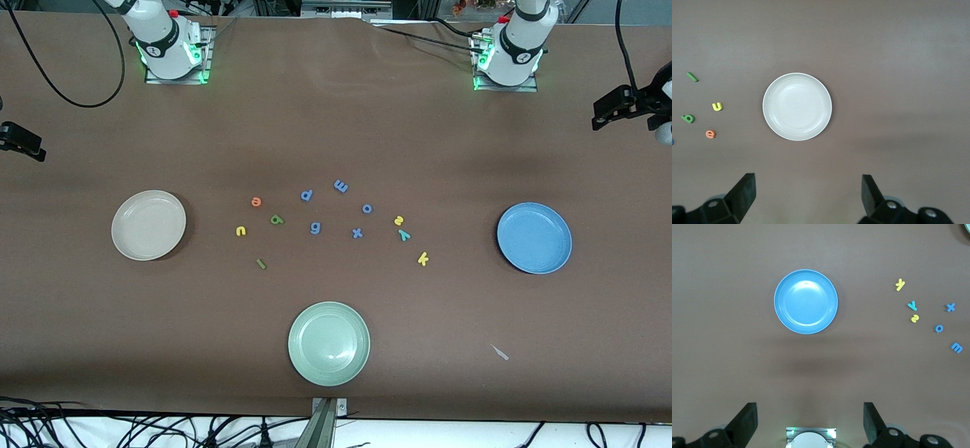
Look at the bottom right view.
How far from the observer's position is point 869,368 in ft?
2.091

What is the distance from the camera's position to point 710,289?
570 mm

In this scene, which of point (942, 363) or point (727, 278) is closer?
point (727, 278)

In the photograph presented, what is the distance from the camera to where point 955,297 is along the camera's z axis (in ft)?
1.891

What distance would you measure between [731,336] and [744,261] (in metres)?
0.244

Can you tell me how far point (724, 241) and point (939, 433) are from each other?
1.020m

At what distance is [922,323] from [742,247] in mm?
620

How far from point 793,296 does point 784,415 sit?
1.462 feet

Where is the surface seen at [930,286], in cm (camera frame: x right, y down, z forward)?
(34.3, -16.4, 56.8)

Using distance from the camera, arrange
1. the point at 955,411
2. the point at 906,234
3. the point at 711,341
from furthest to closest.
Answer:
1. the point at 955,411
2. the point at 711,341
3. the point at 906,234

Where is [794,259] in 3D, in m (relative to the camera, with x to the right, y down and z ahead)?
(-0.085, -0.239, 0.548)

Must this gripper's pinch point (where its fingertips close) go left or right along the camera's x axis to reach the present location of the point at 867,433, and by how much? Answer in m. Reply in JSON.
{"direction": "right", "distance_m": 0.044}

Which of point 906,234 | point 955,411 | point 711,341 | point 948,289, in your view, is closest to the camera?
point 906,234

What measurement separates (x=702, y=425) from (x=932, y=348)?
90.8cm

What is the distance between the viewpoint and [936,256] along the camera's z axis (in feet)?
1.791

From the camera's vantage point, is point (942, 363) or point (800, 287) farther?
point (942, 363)

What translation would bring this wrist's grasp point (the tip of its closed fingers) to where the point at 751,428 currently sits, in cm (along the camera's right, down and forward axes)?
(-4.4, 0.7, -2.8)

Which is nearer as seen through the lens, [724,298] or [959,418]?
[724,298]

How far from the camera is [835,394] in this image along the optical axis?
66.3 centimetres

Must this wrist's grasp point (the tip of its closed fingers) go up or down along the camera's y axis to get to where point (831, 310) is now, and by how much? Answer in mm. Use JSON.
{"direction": "up", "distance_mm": 149}

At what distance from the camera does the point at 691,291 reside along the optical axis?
57.2 centimetres

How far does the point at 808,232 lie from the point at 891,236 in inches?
9.76

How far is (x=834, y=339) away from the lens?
0.611m

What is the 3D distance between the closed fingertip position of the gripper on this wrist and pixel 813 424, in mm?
599

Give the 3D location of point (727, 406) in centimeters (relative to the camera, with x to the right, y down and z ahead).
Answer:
(-35.7, 25.9, 67.8)

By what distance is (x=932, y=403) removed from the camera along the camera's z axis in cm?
67.3

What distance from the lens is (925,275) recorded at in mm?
559
